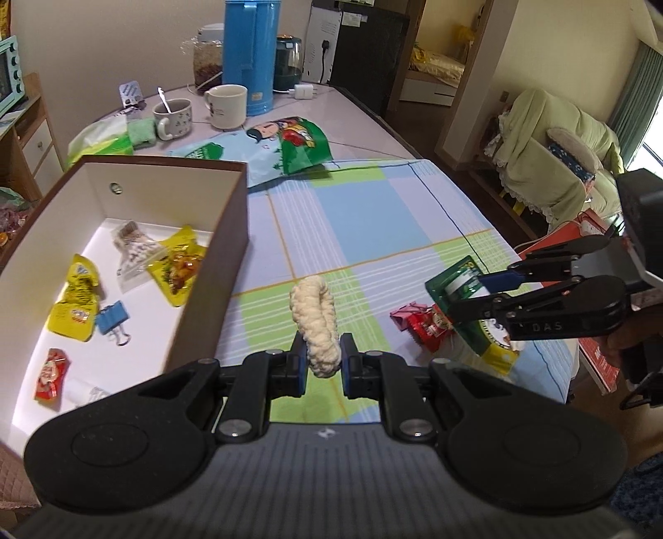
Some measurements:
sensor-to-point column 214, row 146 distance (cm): 49
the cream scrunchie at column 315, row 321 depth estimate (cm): 14
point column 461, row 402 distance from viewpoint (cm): 7
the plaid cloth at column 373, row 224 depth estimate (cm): 47
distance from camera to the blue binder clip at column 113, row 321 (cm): 29
